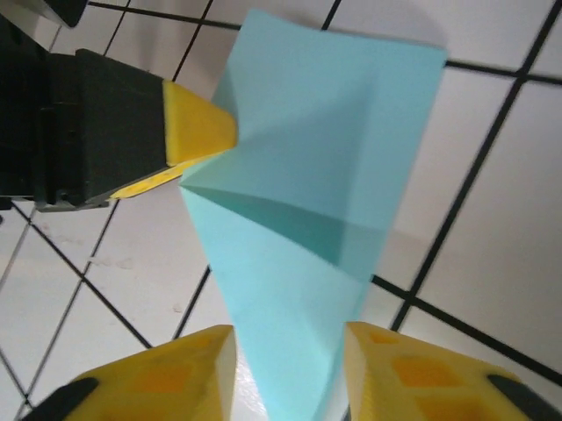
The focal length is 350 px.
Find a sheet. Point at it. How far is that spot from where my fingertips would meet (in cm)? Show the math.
Where the fingertips would meet: pixel (288, 342), depth ≈ 9.3 cm
Sheet: pixel (325, 149), depth ≈ 17.3 cm
Ahead = object depth − fingertip depth = 17.3 − 9.3 = 8.0 cm
Right of the fingertips ≈ 2.0 cm
Down from the fingertips ≈ -6.7 cm
Straight-line distance = √(ahead² + right² + down²) = √(8.0² + 2.0² + (-6.7)²) = 10.6 cm
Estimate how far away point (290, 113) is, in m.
0.187
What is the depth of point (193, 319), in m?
0.193
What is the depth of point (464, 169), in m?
0.141
